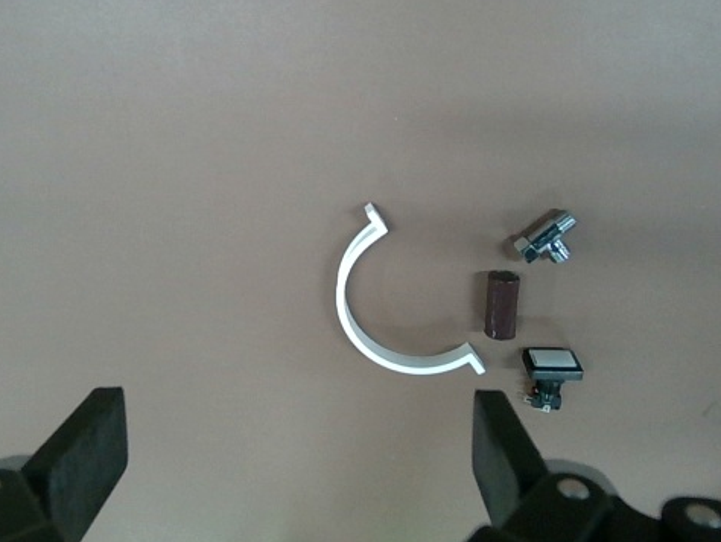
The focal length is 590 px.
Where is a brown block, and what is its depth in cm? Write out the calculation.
Location: (502, 303)
Edge pixels: (499, 340), (504, 272)
Size in the image = √((504 − 499)² + (340 − 272)²) = 68 px
Actual size ≈ 6.6 cm
Depth = focal length × actual size / size in the image = 590 × 6.6 / 68 = 57.3 cm
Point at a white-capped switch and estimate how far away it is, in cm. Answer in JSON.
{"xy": [551, 367], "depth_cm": 56.3}
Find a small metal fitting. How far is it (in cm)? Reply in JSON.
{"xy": [545, 239], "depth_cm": 54.2}
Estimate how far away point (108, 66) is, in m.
0.54
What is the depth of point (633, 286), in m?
0.57
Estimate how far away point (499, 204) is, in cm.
55.6
